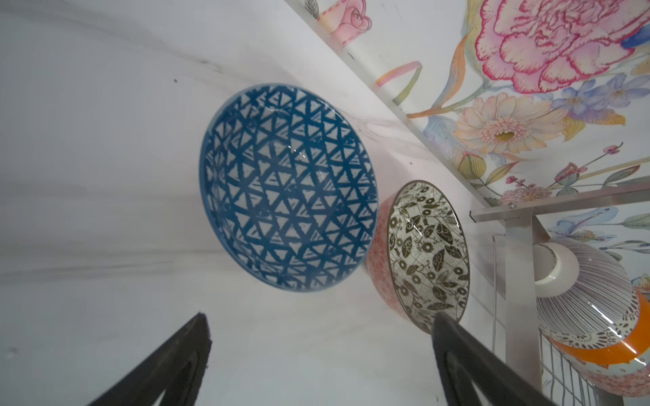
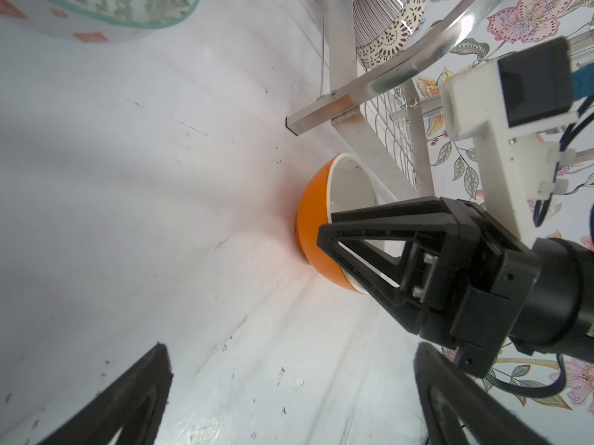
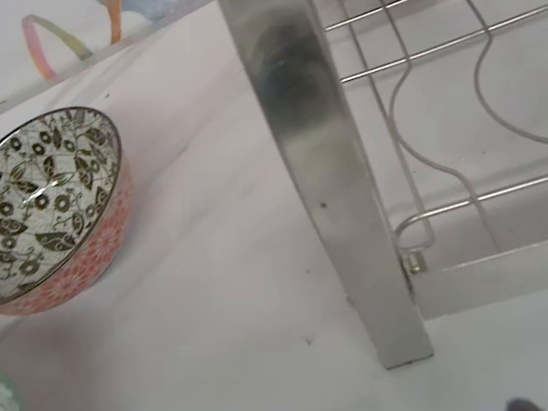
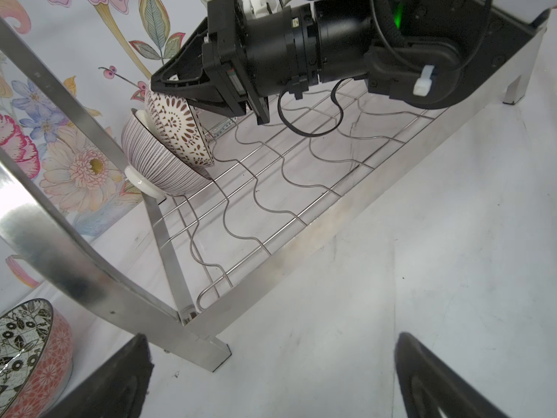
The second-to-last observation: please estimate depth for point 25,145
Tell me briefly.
That's 32.4 centimetres.
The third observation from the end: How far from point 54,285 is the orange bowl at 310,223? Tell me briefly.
Looks like 14.8 centimetres.
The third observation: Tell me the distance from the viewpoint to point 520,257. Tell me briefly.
Roughly 17.2 centimetres.
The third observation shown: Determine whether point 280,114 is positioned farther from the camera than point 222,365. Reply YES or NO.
NO
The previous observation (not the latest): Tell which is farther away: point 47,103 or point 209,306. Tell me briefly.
Point 47,103, I'd say.
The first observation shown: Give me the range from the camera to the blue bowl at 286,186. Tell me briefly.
17.9 centimetres from the camera.
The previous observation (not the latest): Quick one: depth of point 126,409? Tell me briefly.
Close to 26.6 centimetres.
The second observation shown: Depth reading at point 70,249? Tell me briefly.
I'd estimate 10.8 centimetres.
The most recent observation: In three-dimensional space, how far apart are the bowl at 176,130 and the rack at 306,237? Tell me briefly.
They're about 16.9 centimetres apart.
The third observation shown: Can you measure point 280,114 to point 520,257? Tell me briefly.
Around 8.9 centimetres.
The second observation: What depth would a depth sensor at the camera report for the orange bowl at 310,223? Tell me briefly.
19.7 centimetres or so.
